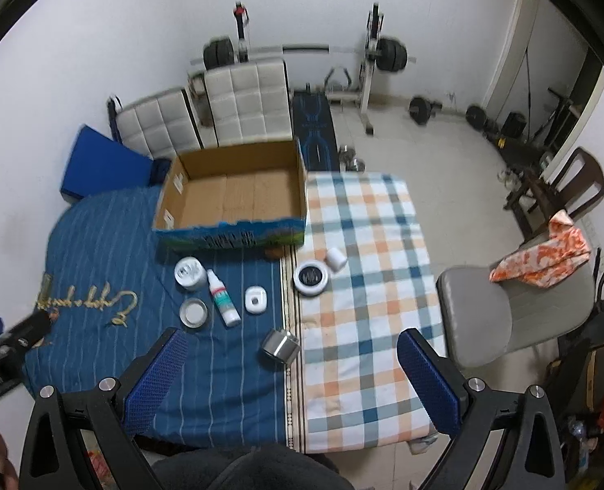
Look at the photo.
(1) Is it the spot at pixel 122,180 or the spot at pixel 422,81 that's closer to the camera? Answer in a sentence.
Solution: The spot at pixel 122,180 is the nearer one.
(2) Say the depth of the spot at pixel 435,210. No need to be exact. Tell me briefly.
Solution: About 1510 mm.
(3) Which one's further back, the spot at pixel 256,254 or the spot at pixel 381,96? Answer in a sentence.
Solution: The spot at pixel 381,96 is further.
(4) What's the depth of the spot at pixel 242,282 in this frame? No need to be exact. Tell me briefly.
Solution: 528 mm, roughly.
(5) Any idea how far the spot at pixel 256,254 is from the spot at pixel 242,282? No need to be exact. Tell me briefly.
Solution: Approximately 73 mm.
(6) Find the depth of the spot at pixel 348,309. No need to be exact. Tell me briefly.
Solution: Estimated at 499 mm.
